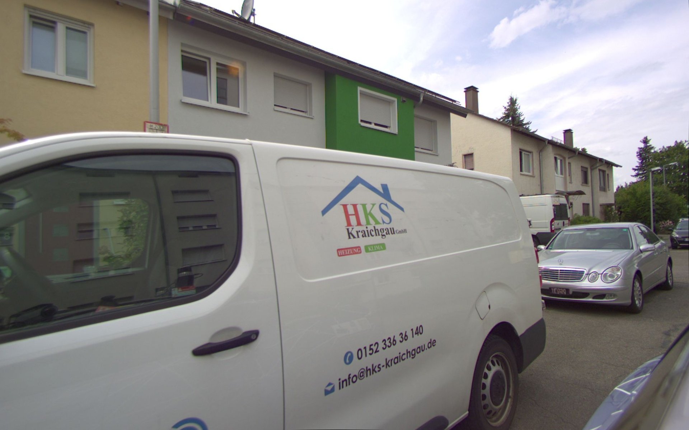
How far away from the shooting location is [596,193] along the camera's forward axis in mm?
28309

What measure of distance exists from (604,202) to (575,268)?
1105 inches

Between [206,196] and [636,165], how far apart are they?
68093mm

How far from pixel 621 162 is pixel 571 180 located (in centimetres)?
1340

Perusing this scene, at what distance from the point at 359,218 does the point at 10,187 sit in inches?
58.6

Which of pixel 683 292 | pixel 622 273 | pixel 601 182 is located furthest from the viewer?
pixel 601 182

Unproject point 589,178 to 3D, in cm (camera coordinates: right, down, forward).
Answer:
(1946, -245, 2784)

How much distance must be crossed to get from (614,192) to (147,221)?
39.7 meters

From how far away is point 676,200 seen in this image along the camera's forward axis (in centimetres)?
3326

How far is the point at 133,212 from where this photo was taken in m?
1.22

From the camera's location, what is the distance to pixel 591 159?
28.1 metres

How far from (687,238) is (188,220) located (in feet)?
78.8

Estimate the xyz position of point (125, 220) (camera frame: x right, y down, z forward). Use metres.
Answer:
(-0.71, 0.03, 1.18)

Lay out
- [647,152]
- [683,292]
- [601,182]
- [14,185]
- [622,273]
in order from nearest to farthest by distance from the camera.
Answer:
[14,185] → [622,273] → [683,292] → [601,182] → [647,152]

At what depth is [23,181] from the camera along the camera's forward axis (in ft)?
3.62

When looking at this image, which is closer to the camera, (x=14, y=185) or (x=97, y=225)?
(x=14, y=185)

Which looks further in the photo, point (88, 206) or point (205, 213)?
point (205, 213)

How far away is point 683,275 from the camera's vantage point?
882 cm

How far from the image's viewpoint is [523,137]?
65.9 feet

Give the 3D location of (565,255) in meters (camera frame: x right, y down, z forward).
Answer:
(3.99, 0.76, 6.31)

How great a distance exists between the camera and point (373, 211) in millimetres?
1759

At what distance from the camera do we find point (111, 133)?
1161 mm

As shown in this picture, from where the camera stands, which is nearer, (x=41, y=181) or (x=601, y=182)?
(x=41, y=181)
